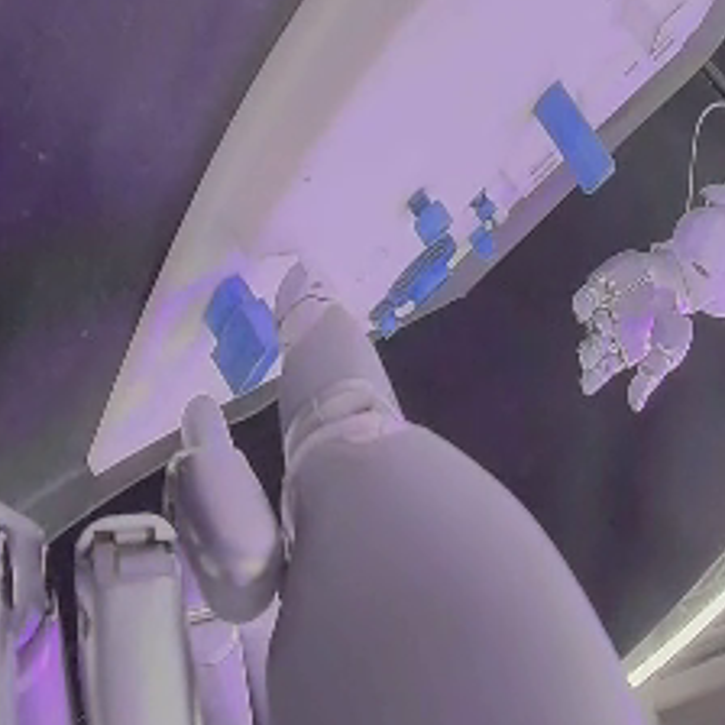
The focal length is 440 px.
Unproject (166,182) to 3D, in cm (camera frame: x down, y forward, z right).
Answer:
(-3.5, 9.2, -4.3)

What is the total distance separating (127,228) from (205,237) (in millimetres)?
22

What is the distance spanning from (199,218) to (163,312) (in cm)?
3.2

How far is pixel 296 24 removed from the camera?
0.083 metres

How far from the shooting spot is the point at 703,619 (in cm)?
178.9

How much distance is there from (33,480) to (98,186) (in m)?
0.109

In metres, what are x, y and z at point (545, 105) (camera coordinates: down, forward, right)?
(-0.087, 0.166, 0.074)

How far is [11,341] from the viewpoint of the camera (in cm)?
8.3

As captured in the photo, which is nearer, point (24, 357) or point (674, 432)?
point (24, 357)

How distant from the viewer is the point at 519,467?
1.052 m

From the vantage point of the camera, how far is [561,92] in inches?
6.43

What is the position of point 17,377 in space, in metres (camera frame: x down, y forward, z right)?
(-0.001, 0.092, -0.089)

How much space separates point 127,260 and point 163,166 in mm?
24

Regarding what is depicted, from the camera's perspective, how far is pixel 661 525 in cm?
109.1

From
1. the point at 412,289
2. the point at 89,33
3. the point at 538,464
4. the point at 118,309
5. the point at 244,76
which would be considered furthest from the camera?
the point at 538,464

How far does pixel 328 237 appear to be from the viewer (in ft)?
0.466

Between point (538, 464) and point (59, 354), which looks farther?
point (538, 464)

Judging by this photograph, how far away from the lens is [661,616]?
1107mm

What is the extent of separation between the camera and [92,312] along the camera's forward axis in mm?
103

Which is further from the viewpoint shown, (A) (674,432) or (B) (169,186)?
(A) (674,432)

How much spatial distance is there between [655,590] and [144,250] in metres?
1.505

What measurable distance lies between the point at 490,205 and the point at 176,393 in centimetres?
22.0

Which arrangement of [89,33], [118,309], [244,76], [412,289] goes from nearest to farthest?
1. [89,33]
2. [244,76]
3. [118,309]
4. [412,289]
